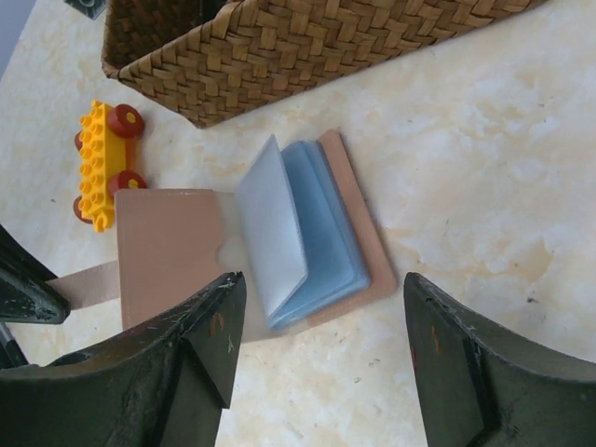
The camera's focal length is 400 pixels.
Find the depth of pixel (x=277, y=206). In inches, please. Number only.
8.9
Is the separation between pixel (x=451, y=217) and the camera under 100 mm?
Nope
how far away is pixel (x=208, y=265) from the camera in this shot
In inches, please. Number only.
9.5
